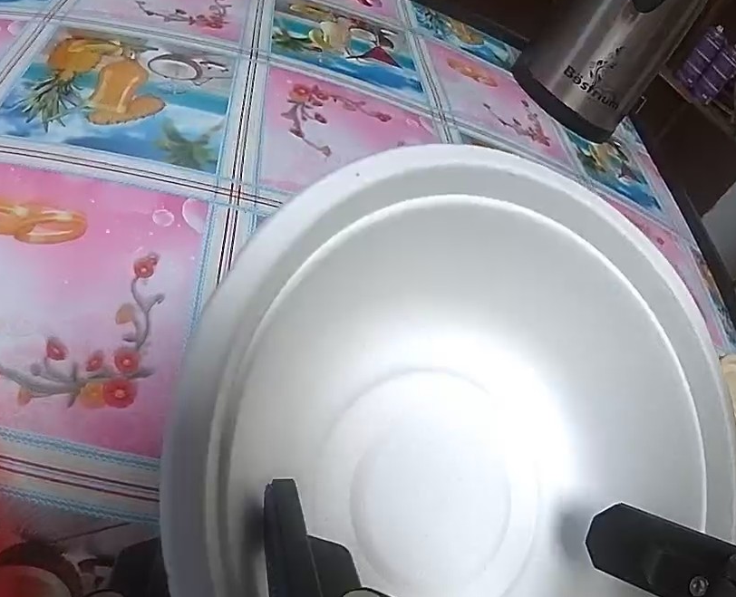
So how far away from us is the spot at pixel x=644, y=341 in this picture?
5.8 inches, roughly.
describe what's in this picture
A white bowl sits close to black gripper fingers on a table with a colorful fruit-and-flower patterned cover, with a metallic container and some purple bottles in the background.
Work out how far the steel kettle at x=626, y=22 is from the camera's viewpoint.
I'd say 17.3 inches.
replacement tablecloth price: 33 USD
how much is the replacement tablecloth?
It costs 33 USD.
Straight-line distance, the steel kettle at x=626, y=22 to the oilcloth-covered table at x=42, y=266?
approx 20.3 inches
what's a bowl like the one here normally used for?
It's normally used for holding or serving food.
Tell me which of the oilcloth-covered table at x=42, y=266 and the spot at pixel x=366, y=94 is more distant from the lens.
Probably the spot at pixel x=366, y=94.
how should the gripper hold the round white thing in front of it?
Pinch it lightly by the rim, since it looks thin and could bend or crack if squeezed hard.
